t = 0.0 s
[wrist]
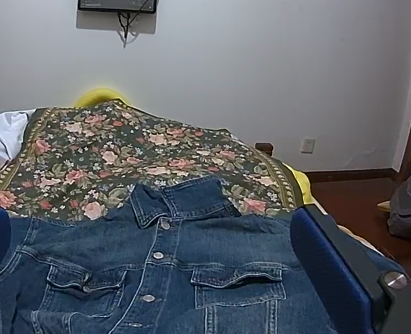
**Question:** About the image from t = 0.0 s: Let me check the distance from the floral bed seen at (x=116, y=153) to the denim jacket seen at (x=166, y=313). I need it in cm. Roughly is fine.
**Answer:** 63 centimetres

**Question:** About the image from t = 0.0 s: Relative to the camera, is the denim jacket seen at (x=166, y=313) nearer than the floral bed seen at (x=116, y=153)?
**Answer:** Yes

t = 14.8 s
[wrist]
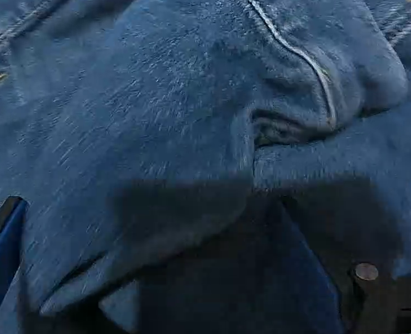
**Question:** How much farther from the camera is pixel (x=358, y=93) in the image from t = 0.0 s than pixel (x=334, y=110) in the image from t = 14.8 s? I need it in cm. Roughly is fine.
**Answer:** 202 centimetres

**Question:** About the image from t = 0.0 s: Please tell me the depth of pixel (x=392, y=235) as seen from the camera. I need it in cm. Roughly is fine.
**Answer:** 170 centimetres

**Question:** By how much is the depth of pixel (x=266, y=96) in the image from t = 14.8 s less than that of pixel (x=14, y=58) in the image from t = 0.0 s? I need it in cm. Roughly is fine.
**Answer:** 146 centimetres

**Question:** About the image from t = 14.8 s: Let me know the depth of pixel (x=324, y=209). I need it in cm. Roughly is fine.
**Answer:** 12 centimetres

